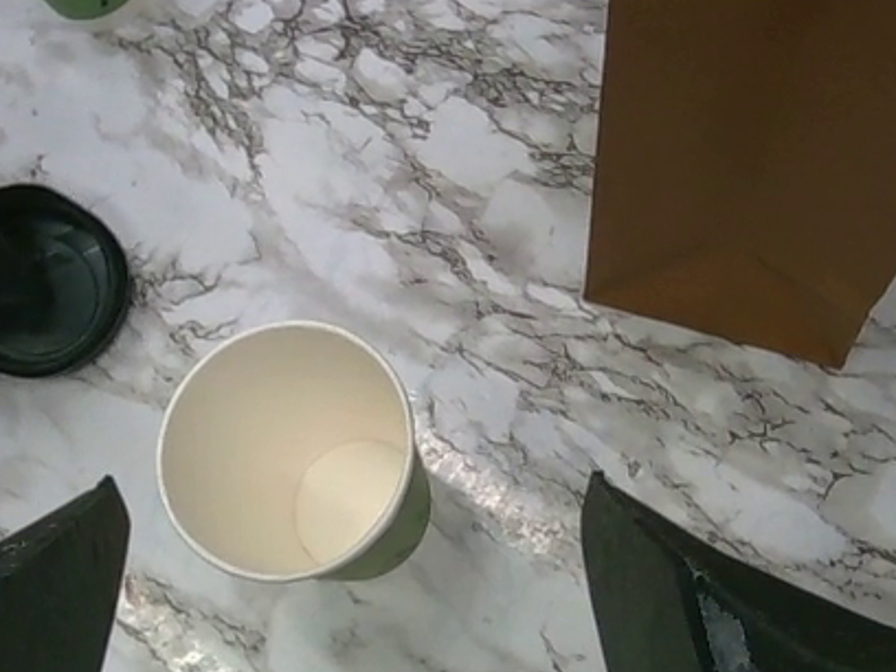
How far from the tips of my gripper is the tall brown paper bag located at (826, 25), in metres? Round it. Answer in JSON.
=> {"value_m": 0.18}
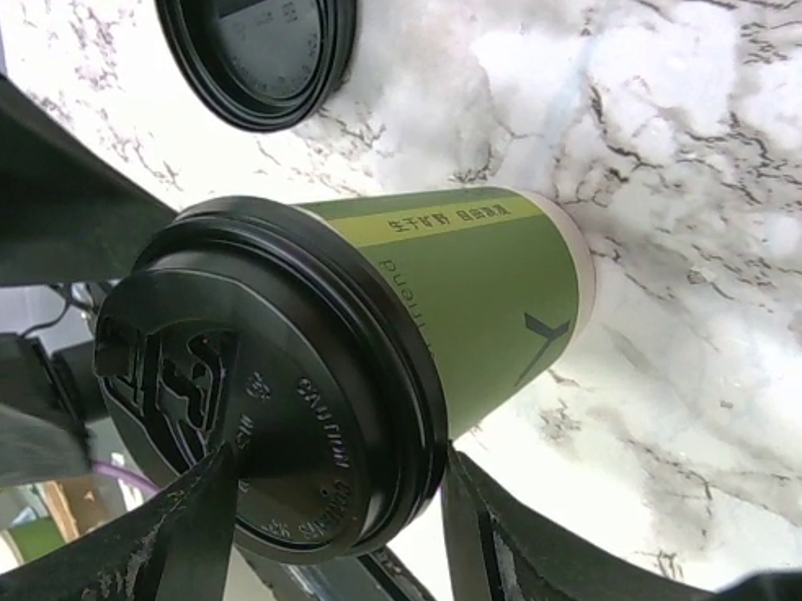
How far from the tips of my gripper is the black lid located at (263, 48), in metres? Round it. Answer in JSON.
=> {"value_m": 0.20}
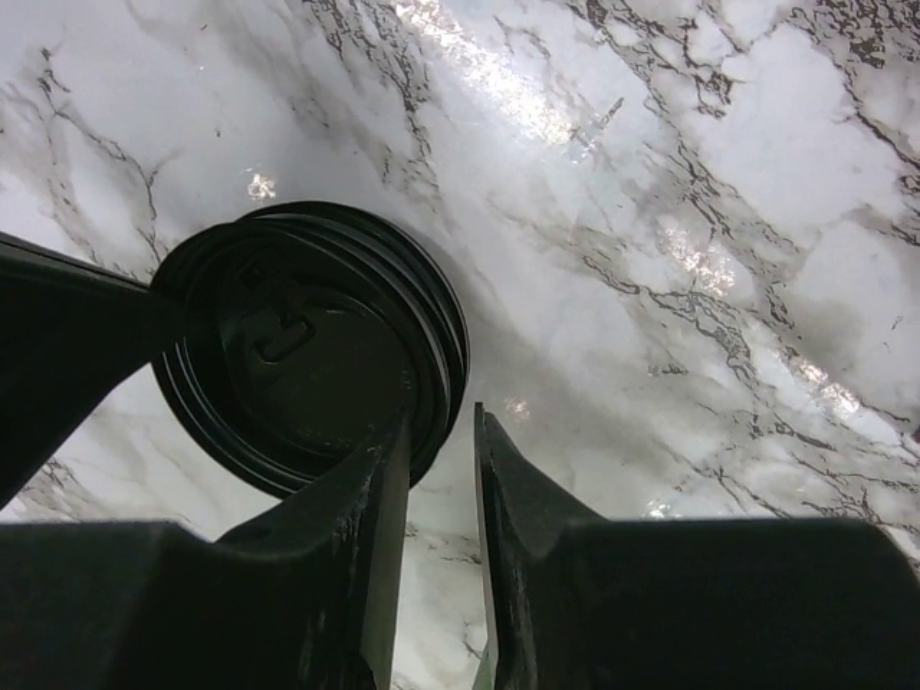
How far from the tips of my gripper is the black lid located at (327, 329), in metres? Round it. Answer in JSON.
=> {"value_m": 0.05}
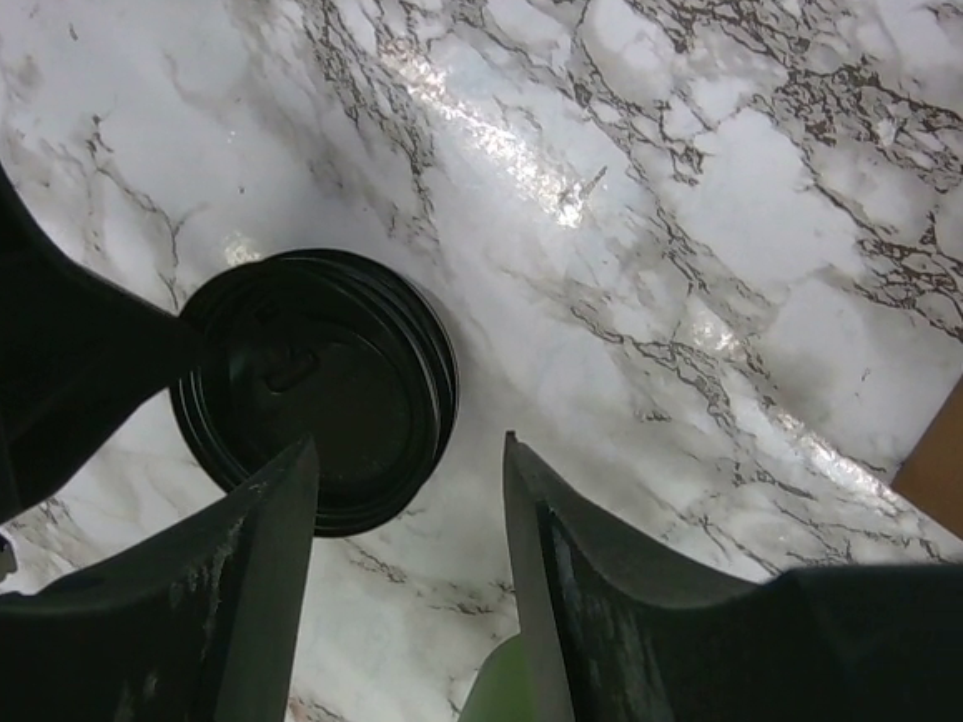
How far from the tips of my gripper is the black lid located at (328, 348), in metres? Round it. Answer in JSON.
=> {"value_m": 0.08}
